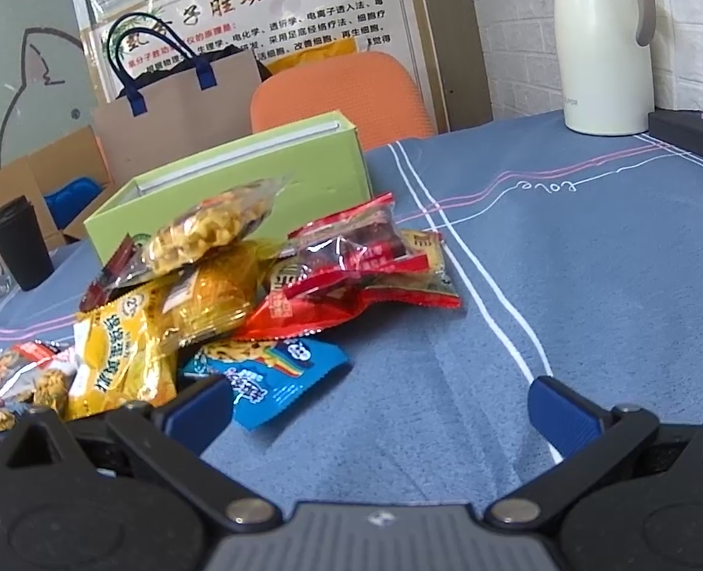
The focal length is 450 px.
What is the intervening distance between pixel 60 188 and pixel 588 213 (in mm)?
1113

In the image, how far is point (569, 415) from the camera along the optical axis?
102 mm

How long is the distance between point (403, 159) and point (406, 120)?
0.344 m

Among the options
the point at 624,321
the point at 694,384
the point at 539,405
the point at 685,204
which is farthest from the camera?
the point at 685,204

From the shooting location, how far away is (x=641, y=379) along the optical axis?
0.184 m

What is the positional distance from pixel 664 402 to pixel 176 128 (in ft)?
3.435

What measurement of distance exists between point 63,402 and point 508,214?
1.208 ft

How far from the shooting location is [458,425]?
0.200 m

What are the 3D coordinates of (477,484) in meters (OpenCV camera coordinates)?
(0.051, 0.083, 0.170)

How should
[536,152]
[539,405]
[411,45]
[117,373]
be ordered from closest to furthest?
[539,405] < [117,373] < [536,152] < [411,45]

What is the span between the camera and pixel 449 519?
0.054 m

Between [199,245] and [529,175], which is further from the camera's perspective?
[529,175]

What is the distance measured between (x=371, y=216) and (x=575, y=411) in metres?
0.199

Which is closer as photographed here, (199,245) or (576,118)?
(199,245)

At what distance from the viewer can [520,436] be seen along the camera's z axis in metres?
0.183

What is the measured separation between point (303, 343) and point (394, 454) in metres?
0.089

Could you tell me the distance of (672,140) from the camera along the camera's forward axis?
41.3 cm

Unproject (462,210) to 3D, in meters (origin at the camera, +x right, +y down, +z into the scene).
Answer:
(0.100, -0.068, 0.397)

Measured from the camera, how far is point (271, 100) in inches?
34.12

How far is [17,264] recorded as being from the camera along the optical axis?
53.1 cm

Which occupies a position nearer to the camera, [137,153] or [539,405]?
[539,405]

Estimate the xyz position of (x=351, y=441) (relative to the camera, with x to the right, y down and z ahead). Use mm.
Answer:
(-1, 75, 210)

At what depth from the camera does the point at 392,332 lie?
27.3cm
